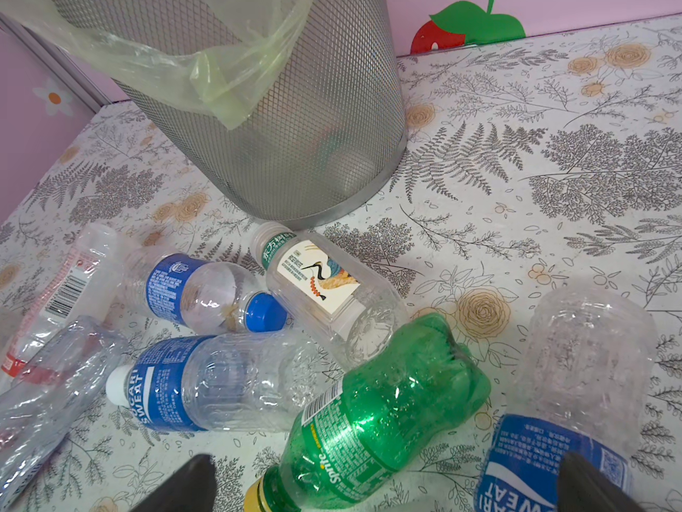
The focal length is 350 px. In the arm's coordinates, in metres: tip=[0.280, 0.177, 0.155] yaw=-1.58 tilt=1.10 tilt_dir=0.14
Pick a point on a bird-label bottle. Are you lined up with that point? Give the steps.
Bird-label bottle: pixel (325, 284)
Spot straight below the gripper: (448, 509)
Error right in the picture ≈ -0.060 m
Error up in the picture ≈ 0.115 m
Picture right, in the arm's axes = (cos(yaw), sin(yaw)) = (cos(-1.58), sin(-1.58)) = (-0.009, -1.000)
Picture up, in the arm's axes = (-sin(yaw), cos(yaw)) = (1.000, -0.009)
Move = error right · picture right + error up · picture up = -0.060 · (-0.009, -1.000) + 0.115 · (1.000, -0.009) = (0.116, 0.059) m
Target = tip + move = (0.280, 0.177) + (0.116, 0.059) = (0.396, 0.236) m
Length of the move = √(0.116² + 0.059²) = 0.130 m
Lined up (within 0.02 m)? 0.130 ≥ 0.02, so no
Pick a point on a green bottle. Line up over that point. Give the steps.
Green bottle: pixel (379, 414)
Spot straight below the gripper: (448, 509)
Error right in the picture ≈ -0.024 m
Error up in the picture ≈ 0.038 m
Picture right, in the arm's axes = (cos(yaw), sin(yaw)) = (cos(-1.58), sin(-1.58)) = (-0.009, -1.000)
Picture up, in the arm's axes = (-sin(yaw), cos(yaw)) = (1.000, -0.009)
Move = error right · picture right + error up · picture up = -0.024 · (-0.009, -1.000) + 0.038 · (1.000, -0.009) = (0.038, 0.024) m
Target = tip + move = (0.280, 0.177) + (0.038, 0.024) = (0.318, 0.201) m
Length of the move = √(0.038² + 0.024²) = 0.045 m
Lined up to begin with (within 0.02 m)? 0.045 ≥ 0.02, so no
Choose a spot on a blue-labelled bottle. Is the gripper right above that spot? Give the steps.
Blue-labelled bottle: pixel (581, 382)
Spot straight below the gripper: (448, 509)
Error right in the picture ≈ 0.076 m
Error up in the picture ≈ 0.044 m
Picture right, in the arm's axes = (cos(yaw), sin(yaw)) = (cos(-1.58), sin(-1.58)) = (-0.009, -1.000)
Picture up, in the arm's axes = (-sin(yaw), cos(yaw)) = (1.000, -0.009)
Move = error right · picture right + error up · picture up = 0.076 · (-0.009, -1.000) + 0.044 · (1.000, -0.009) = (0.043, -0.076) m
Target = tip + move = (0.280, 0.177) + (0.043, -0.076) = (0.323, 0.101) m
Length of the move = √(0.043² + (-0.076)²) = 0.087 m
Lined up (within 0.02 m)? 0.087 ≥ 0.02, so no
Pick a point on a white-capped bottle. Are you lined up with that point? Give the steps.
White-capped bottle: pixel (194, 382)
Spot straight below the gripper: (448, 509)
Error right in the picture ≈ -0.149 m
Error up in the picture ≈ 0.065 m
Picture right, in the arm's axes = (cos(yaw), sin(yaw)) = (cos(-1.58), sin(-1.58)) = (-0.009, -1.000)
Picture up, in the arm's axes = (-sin(yaw), cos(yaw)) = (1.000, -0.009)
Move = error right · picture right + error up · picture up = -0.149 · (-0.009, -1.000) + 0.065 · (1.000, -0.009) = (0.066, 0.148) m
Target = tip + move = (0.280, 0.177) + (0.066, 0.148) = (0.346, 0.325) m
Length of the move = √(0.066² + 0.148²) = 0.162 m
Lined up (within 0.02 m)? 0.162 ≥ 0.02, so no
